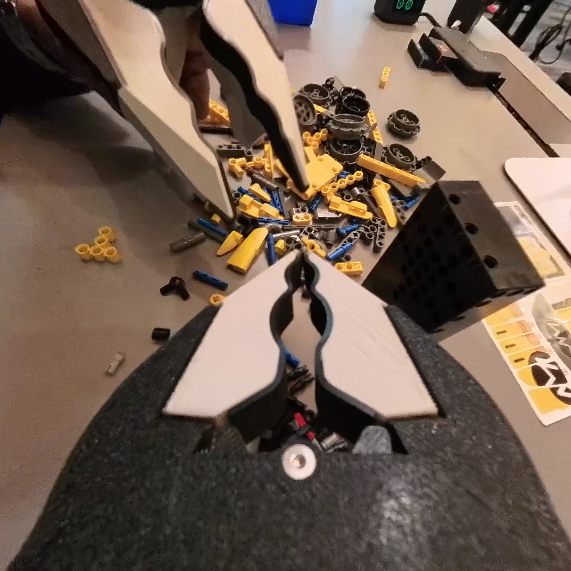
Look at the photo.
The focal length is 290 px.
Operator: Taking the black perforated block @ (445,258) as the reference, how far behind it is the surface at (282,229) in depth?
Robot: I'd say 10.6 cm.
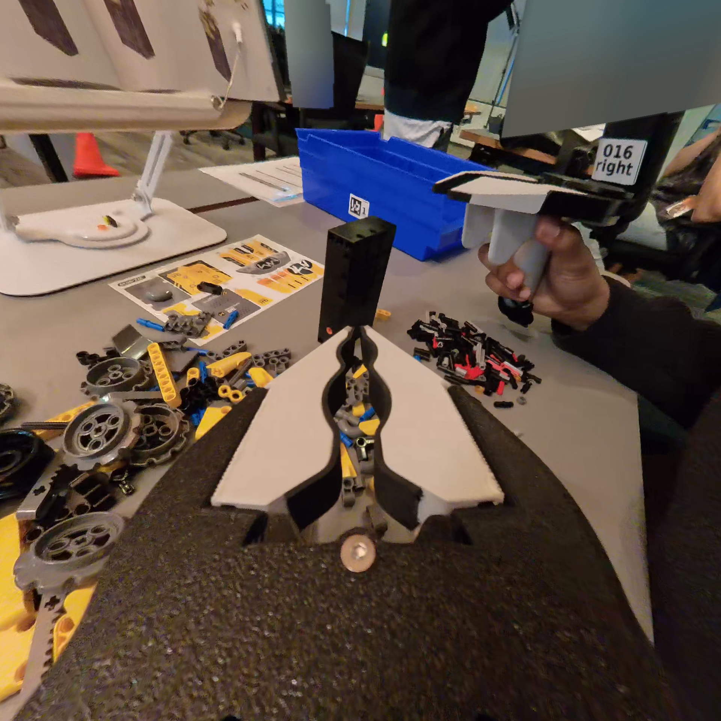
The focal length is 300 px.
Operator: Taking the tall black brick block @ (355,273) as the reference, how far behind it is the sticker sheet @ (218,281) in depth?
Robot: I'd say 10.1 cm.
